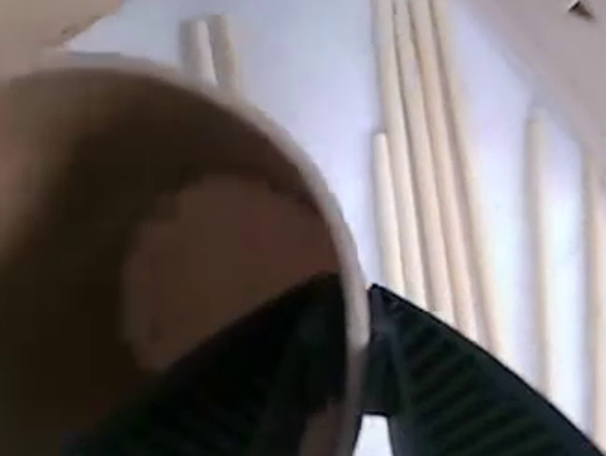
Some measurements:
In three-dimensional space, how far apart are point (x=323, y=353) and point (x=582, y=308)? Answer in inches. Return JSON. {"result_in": 6.1}
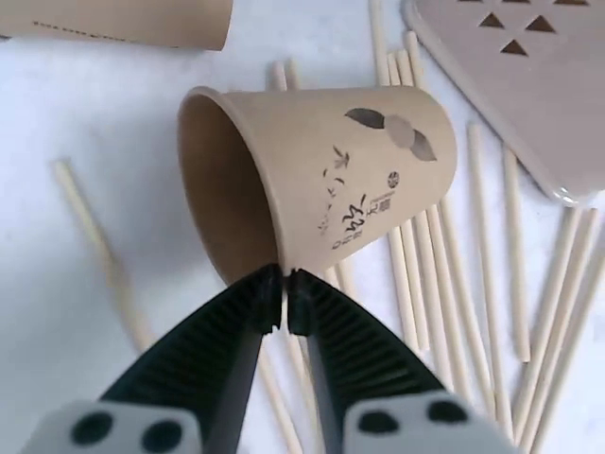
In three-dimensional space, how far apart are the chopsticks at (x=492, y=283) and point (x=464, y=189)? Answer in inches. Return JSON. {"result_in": 1.9}
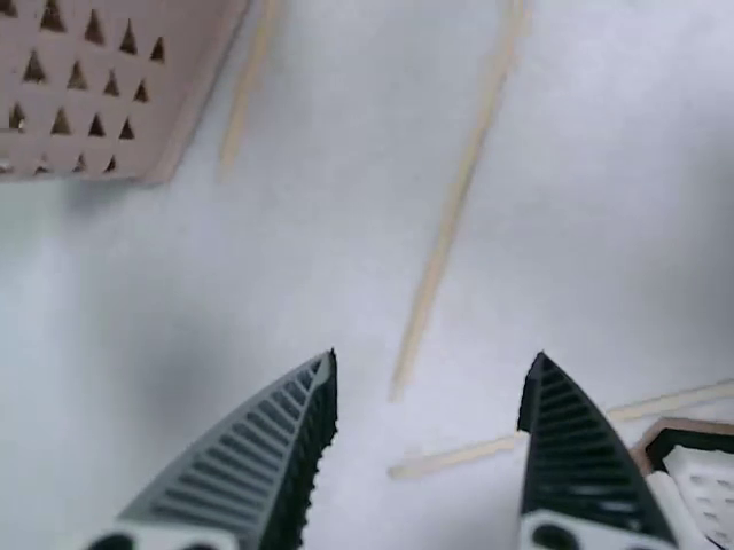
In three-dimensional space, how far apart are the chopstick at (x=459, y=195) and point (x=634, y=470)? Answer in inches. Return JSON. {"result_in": 5.7}
